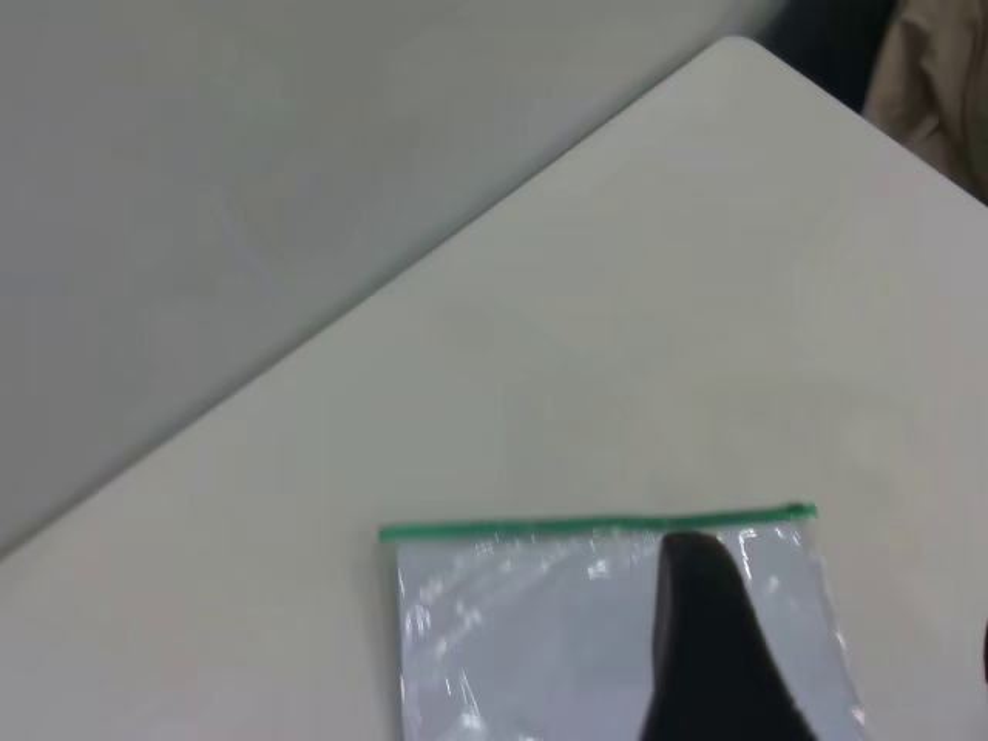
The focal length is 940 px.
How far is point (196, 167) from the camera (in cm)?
49.8
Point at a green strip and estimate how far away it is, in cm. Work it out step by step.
Position in the image: (474, 528)
Opposite edges: (378, 535), (815, 513)
Span in the image = √((815 − 378)² + (535 − 513)²) = 438 px
Real span ≈ 31.1 cm
Distance from the camera = focal length × real span ÷ span in the image = 940 × 31.1 ÷ 438 = 66.7 cm
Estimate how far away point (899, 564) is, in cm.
67.1
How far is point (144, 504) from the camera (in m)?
0.64
